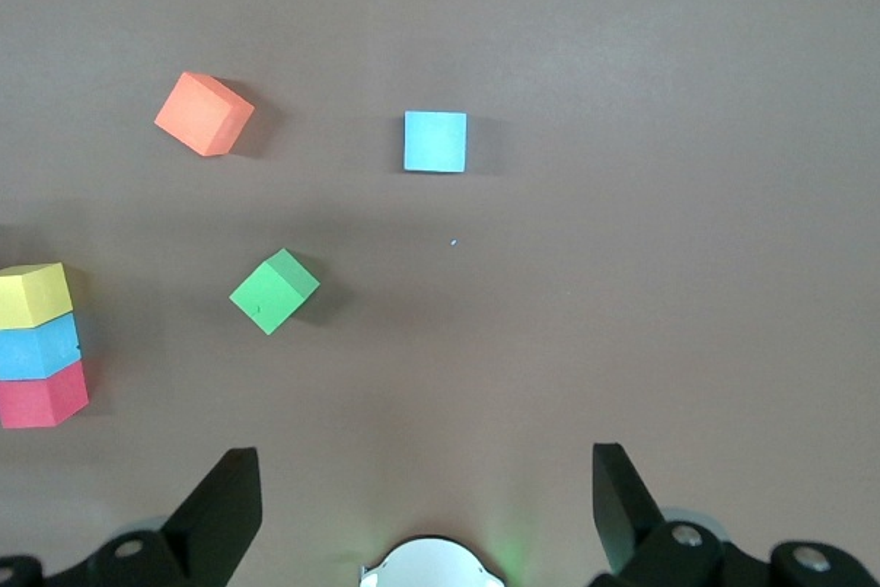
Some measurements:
| end effector tip to the light blue block at 436,134 distance (m) | 0.438 |
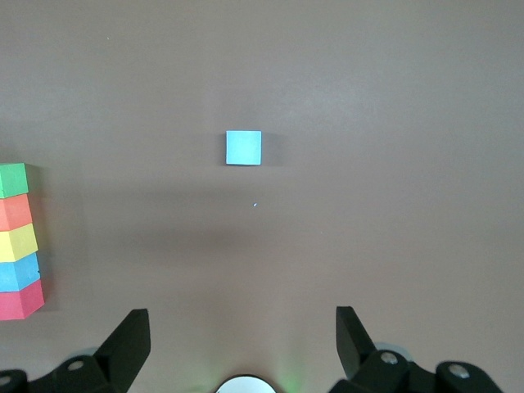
| end effector tip to the light blue block at 242,143 distance (m) | 0.421 |
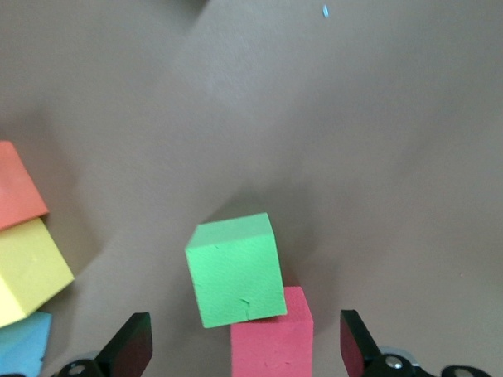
| end effector tip to the yellow block at 36,273 distance (m) | 0.179 |
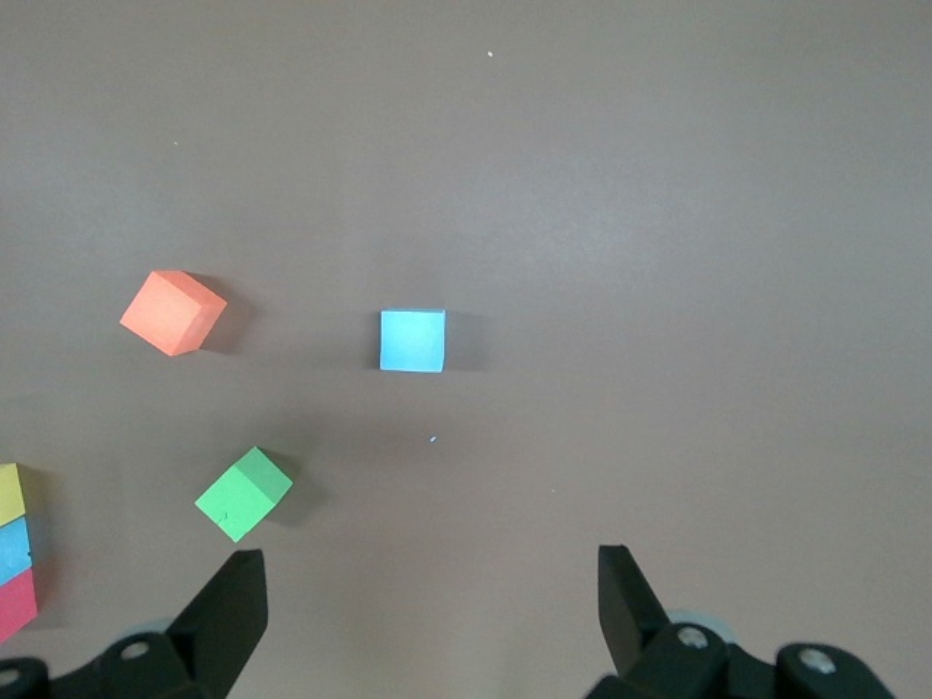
| end effector tip to the light blue block at 412,334 distance (m) | 0.397 |
